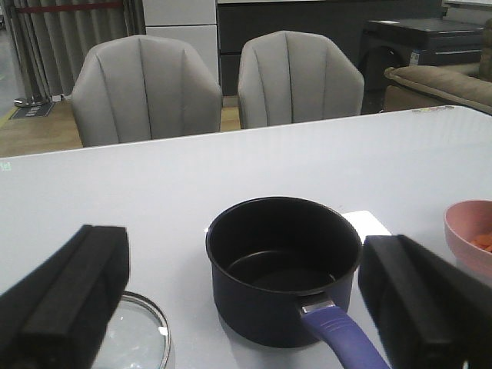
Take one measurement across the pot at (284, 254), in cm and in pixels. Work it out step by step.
Real span: about 15.4 cm
Edge pixels: (216, 306), (352, 276)
Apparent span = sqrt((352 - 216)^2 + (306 - 276)^2) = 139 px
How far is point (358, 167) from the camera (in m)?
0.759
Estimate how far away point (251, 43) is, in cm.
138.9
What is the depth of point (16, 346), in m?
0.065
